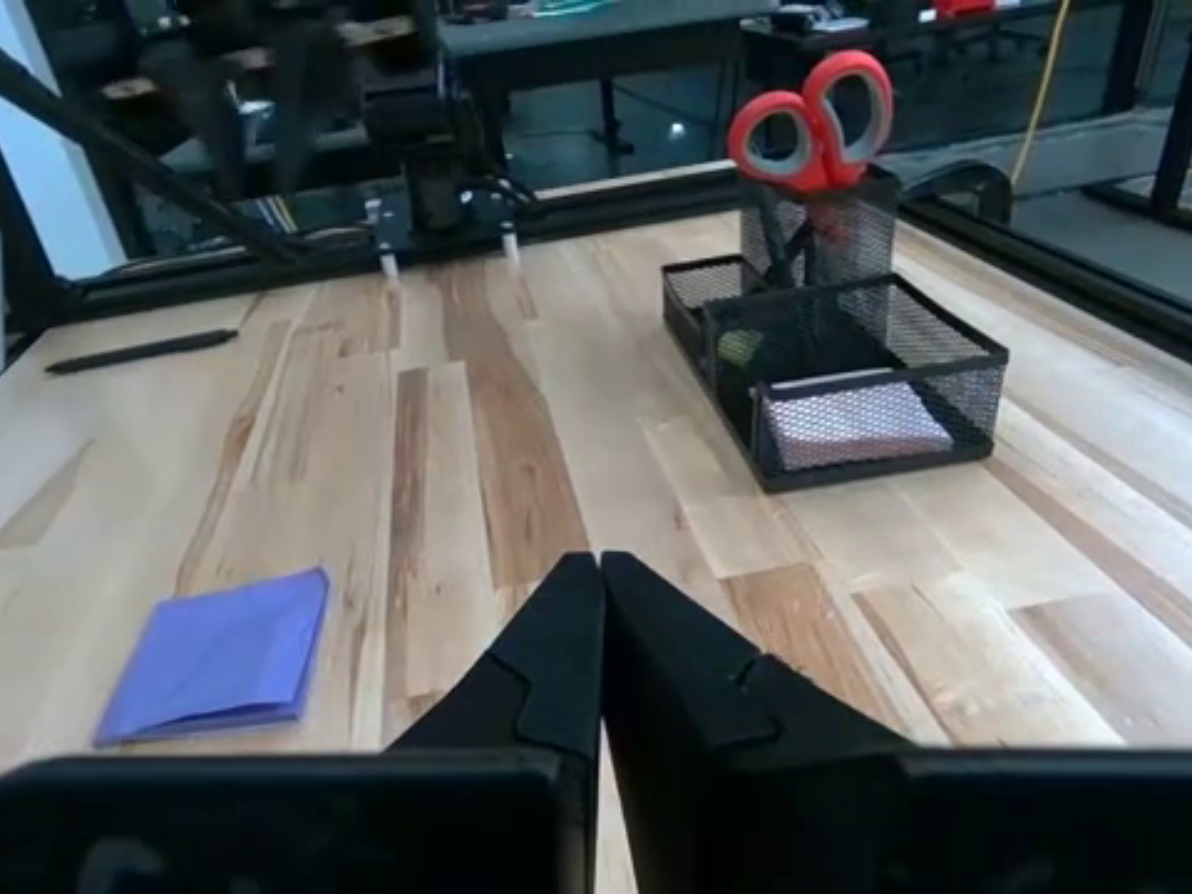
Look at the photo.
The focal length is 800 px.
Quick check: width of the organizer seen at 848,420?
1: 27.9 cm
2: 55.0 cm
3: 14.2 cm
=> 3
